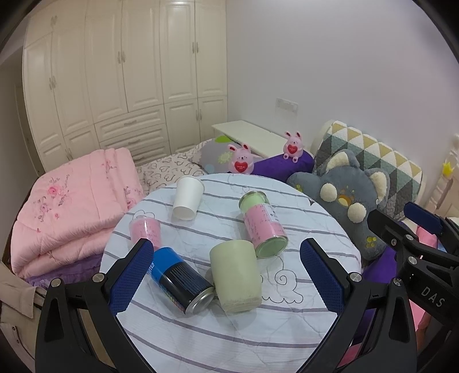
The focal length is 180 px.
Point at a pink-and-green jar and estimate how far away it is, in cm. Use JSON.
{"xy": [262, 226], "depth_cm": 30.8}
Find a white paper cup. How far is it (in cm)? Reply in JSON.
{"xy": [188, 199], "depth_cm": 38.3}
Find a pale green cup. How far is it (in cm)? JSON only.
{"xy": [235, 276], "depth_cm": 22.9}
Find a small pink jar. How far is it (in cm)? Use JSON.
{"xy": [145, 231], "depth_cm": 30.3}
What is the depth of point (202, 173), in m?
1.341
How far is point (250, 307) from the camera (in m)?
0.221
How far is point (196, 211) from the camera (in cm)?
42.2
